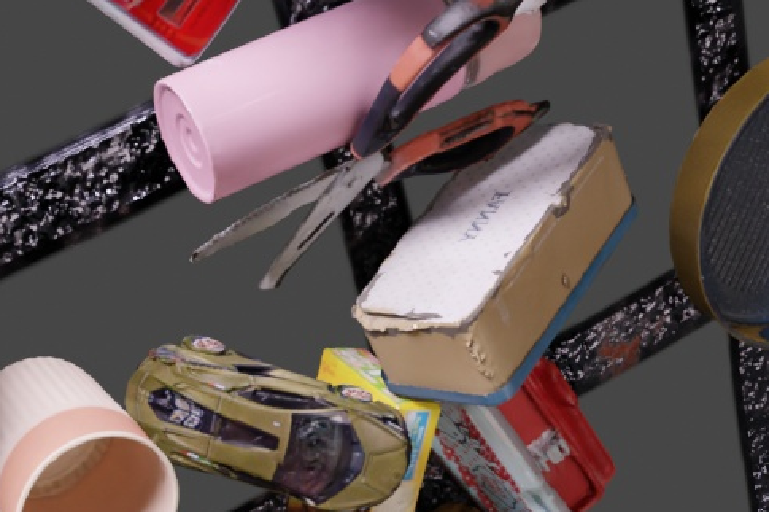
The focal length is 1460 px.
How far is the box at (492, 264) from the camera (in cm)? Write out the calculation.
Edges: (598, 125), (399, 393)
Physical size: about 18.0 cm
Size in the image = sqrt((598 - 399)^2 + (393 - 125)^2) = 334 px
Depth = focal length * physical size / size in the image = 1460 * 18.0 / 334 = 78.7 cm
